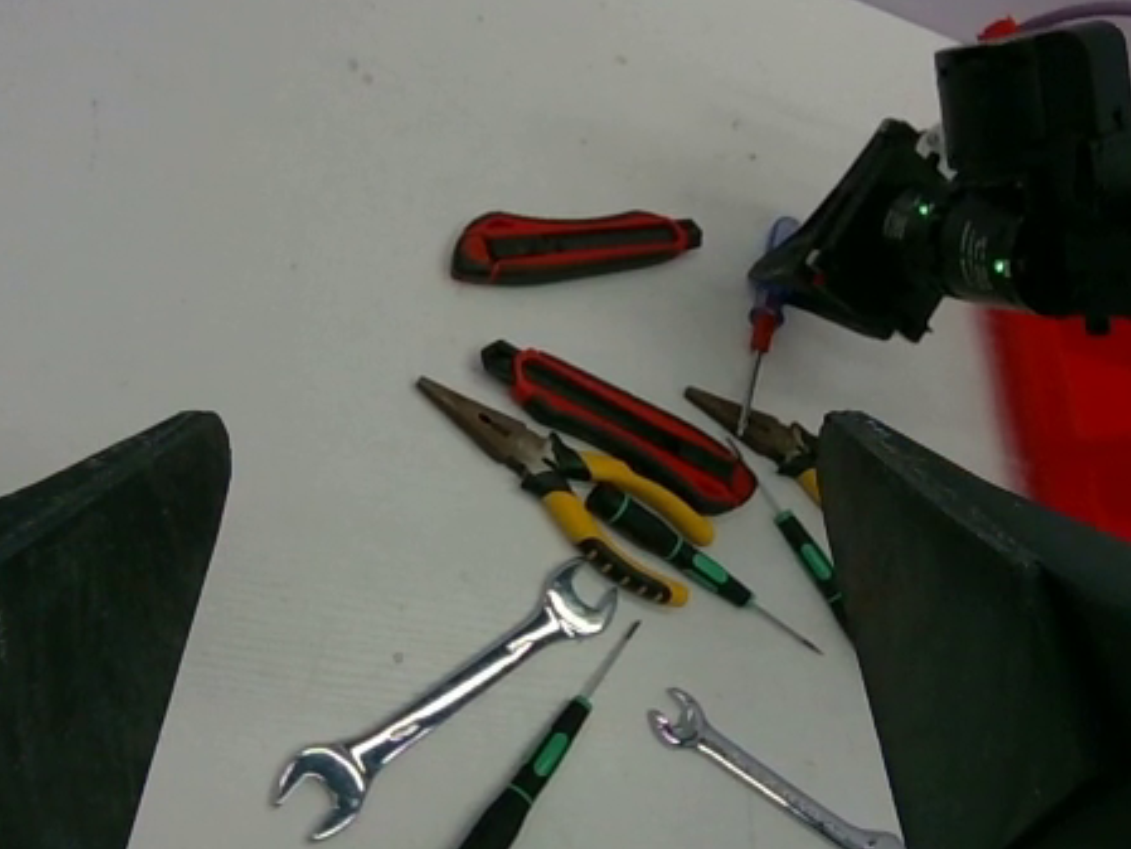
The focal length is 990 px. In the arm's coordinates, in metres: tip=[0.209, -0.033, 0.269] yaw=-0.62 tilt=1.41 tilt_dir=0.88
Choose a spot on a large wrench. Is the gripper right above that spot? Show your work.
Large wrench: pixel (346, 769)
Where the gripper would land: (249, 698)
Gap right in the picture ≈ 0.040 m
Gap up in the picture ≈ -0.025 m
Picture right, in the arm's axes = (cos(yaw), sin(yaw)) = (cos(-0.62), sin(-0.62)) = (0.814, -0.581)
Picture up, in the arm's axes = (-sin(yaw), cos(yaw)) = (0.581, 0.814)
Move = gap right × picture right + gap up × picture up = 0.040 × (0.814, -0.581) + (-0.025) × (0.581, 0.814) = (0.018, -0.044) m
New position = tip + move = (0.209, -0.033) + (0.018, -0.044) = (0.227, -0.077) m
Length of the move = √(0.018² + (-0.044)²) = 0.048 m
Lined up (within 0.02 m)? 0.048 ≥ 0.02, so no
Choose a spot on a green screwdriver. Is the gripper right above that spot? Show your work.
Green screwdriver: pixel (487, 845)
Where the gripper would land: (249, 698)
Gap right in the picture ≈ 0.096 m
Gap up in the picture ≈ -0.050 m
Picture right, in the arm's axes = (cos(yaw), sin(yaw)) = (cos(-0.62), sin(-0.62)) = (0.814, -0.581)
Picture up, in the arm's axes = (-sin(yaw), cos(yaw)) = (0.581, 0.814)
Move = gap right × picture right + gap up × picture up = 0.096 × (0.814, -0.581) + (-0.050) × (0.581, 0.814) = (0.049, -0.096) m
New position = tip + move = (0.209, -0.033) + (0.049, -0.096) = (0.258, -0.129) m
Length of the move = √(0.049² + (-0.096)²) = 0.108 m
Lined up (within 0.02 m)? 0.108 ≥ 0.02, so no
